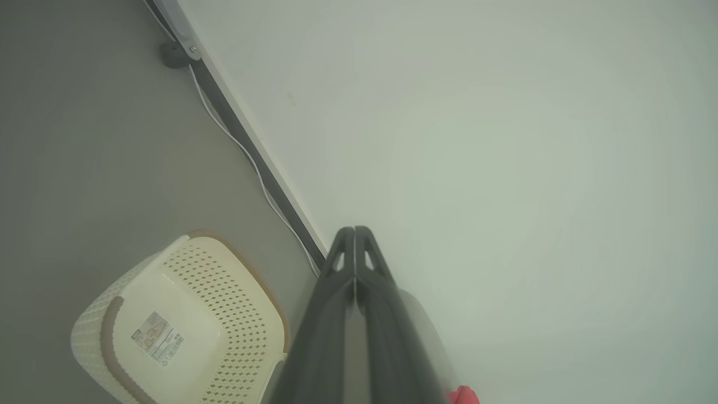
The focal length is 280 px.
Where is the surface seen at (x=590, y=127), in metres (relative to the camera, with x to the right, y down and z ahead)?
(0.519, -0.196, 0.607)

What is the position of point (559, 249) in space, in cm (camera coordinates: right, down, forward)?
(57.3, 10.6, 78.5)

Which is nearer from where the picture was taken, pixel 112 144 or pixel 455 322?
pixel 112 144

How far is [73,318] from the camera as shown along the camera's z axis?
34.8cm

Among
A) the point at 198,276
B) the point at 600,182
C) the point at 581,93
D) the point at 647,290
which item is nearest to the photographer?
the point at 198,276

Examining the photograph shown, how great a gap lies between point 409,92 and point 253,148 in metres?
0.45

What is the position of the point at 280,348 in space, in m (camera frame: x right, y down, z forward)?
(-0.153, 0.251, 0.503)

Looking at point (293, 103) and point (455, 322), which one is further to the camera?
point (455, 322)

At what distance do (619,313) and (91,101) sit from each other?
1485 mm

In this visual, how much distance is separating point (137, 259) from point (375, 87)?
0.59m

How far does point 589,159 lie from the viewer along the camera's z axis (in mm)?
643

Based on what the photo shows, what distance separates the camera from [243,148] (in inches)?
30.32

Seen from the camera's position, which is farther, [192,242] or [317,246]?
[317,246]

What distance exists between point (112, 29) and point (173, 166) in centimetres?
29.8

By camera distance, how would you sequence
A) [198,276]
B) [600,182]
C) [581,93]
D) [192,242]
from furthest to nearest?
1. [600,182]
2. [581,93]
3. [198,276]
4. [192,242]

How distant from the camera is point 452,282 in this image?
36.63 inches

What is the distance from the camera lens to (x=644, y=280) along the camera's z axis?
2.558 feet

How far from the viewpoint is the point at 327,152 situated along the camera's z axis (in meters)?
0.75

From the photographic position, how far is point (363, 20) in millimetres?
572

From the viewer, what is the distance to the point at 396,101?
650 mm

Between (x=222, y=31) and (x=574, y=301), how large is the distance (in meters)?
1.28

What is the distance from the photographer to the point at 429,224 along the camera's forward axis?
822 millimetres

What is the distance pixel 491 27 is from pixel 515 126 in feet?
0.72
